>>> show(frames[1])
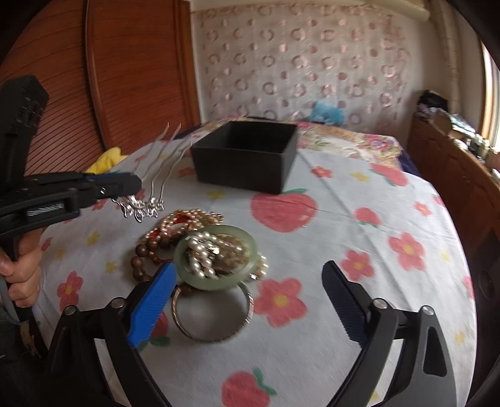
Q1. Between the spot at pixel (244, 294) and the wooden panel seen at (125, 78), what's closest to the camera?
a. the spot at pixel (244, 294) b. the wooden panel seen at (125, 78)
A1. a

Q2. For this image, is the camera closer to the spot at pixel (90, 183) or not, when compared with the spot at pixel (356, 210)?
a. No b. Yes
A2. b

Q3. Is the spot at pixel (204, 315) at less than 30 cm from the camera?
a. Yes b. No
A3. a

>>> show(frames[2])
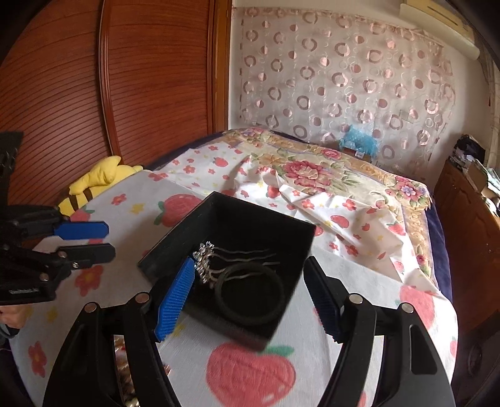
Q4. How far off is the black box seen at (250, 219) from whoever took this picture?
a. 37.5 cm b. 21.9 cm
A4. b

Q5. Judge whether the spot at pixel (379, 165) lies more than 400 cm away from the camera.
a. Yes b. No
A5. b

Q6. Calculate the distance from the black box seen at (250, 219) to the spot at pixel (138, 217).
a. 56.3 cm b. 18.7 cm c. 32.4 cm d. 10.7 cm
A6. b

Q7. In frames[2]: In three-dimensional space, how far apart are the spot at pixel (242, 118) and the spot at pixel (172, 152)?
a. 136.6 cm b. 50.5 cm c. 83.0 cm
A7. a

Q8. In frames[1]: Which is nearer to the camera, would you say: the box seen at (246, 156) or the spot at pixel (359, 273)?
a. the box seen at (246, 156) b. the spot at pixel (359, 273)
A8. b

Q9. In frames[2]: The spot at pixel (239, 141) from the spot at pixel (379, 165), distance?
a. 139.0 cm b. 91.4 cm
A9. a

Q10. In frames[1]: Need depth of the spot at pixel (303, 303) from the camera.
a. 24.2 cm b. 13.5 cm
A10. b

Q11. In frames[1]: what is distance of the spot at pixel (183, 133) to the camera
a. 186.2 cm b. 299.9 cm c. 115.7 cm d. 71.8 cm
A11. c

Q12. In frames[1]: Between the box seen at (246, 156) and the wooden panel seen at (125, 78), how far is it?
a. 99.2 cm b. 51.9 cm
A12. a

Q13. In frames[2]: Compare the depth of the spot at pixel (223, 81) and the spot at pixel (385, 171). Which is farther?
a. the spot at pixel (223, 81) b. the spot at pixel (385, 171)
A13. a

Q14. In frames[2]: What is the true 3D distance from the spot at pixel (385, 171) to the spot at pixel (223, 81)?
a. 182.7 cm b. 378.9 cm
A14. a

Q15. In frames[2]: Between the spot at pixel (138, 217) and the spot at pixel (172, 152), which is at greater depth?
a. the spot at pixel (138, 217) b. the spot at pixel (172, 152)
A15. b

